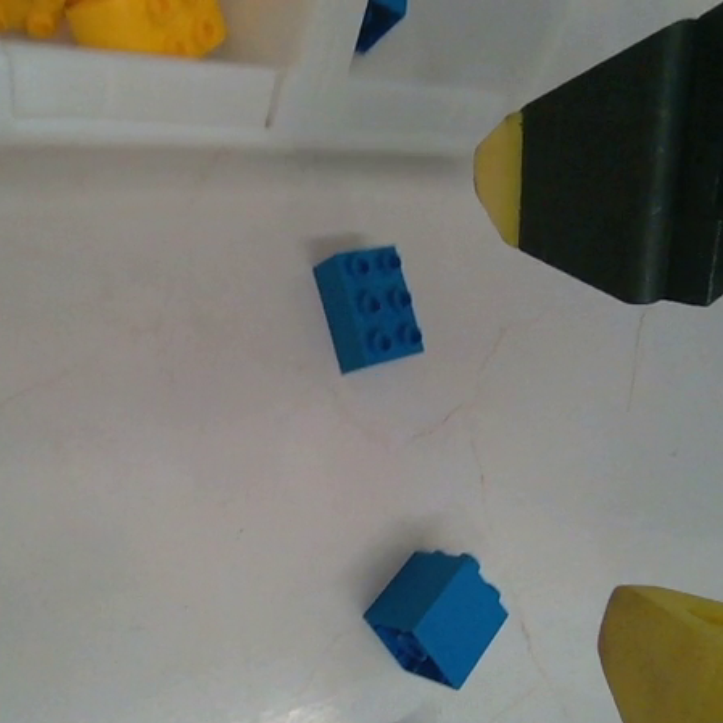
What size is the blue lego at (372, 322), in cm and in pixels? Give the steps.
Physical size ≈ 4.6 cm
Endpoints: (353, 251), (383, 362)
Size in pixels = sqrt((383 - 353)^2 + (362 - 251)^2) = 115 px
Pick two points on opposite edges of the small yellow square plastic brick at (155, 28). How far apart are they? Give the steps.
Physical size ≈ 5.8 cm
Endpoints: (71, 28), (226, 28)
Size in pixels = 226 - 71 = 155 px
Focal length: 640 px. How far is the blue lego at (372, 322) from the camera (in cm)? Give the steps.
Depth = focal length * physical size / size in pixels = 640 * 4.6 / 115 = 25.6 cm
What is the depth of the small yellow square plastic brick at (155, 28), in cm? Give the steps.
Depth = focal length * physical size / size in pixels = 640 * 5.8 / 155 = 23.9 cm
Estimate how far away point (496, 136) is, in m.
0.164
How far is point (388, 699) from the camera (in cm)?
25.6
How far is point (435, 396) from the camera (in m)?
0.292
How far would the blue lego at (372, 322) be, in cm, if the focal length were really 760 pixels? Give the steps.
Depth = focal length * physical size / size in pixels = 760 * 4.6 / 115 = 30.4 cm
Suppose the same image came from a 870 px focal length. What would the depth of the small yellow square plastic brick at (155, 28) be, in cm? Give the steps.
Depth = focal length * physical size / size in pixels = 870 * 5.8 / 155 = 32.6 cm
